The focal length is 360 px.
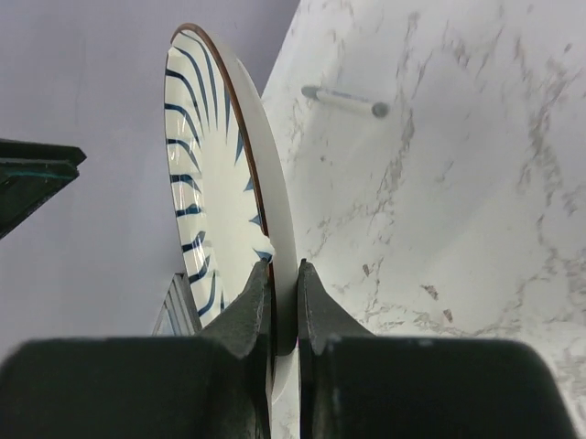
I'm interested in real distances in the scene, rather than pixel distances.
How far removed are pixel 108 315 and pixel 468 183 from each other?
65.8 cm

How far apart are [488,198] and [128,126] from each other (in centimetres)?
45.0

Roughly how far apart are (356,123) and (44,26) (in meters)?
0.358

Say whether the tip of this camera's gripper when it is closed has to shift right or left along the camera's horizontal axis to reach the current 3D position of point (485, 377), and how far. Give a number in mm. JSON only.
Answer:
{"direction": "right", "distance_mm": 19}

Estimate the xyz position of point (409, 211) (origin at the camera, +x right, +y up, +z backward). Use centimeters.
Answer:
(9.2, 0.7, -27.9)

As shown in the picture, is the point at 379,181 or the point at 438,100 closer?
the point at 438,100

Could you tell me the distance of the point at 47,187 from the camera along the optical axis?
10.14 inches

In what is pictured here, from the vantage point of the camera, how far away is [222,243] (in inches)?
8.87

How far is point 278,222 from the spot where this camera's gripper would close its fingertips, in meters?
0.034

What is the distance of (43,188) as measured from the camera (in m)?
0.256

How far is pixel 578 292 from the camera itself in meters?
0.189

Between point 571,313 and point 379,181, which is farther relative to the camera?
point 379,181

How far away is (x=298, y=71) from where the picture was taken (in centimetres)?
42.0

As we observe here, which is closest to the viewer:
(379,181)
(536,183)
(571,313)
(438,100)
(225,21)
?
(571,313)

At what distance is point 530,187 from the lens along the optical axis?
21.2 centimetres

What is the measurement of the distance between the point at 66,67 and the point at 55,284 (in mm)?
350

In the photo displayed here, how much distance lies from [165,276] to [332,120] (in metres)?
0.467

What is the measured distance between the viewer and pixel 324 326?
0.269ft

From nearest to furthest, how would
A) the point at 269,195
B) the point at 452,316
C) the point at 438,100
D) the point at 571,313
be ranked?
the point at 269,195 → the point at 571,313 → the point at 452,316 → the point at 438,100

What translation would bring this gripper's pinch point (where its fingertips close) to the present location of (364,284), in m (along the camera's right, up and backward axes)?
(0.065, -0.035, -0.157)

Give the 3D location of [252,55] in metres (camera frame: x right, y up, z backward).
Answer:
(-0.055, 0.232, -0.500)

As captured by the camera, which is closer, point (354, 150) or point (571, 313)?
point (571, 313)

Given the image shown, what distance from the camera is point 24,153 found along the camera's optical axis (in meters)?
0.273

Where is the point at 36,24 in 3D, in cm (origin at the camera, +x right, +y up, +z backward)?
(-27.7, 21.3, -38.5)

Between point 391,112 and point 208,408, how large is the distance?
0.305 m

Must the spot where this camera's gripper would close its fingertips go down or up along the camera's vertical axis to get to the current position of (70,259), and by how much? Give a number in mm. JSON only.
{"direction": "down", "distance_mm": 41}

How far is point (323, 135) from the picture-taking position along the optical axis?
37.1 centimetres
